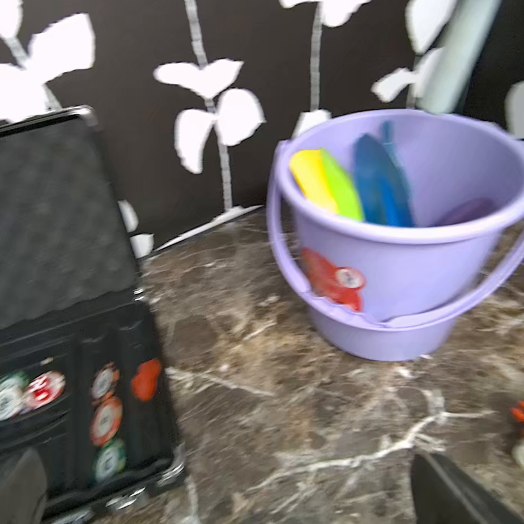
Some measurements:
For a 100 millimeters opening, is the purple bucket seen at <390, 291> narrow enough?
No.
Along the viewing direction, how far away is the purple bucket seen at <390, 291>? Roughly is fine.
12 inches.
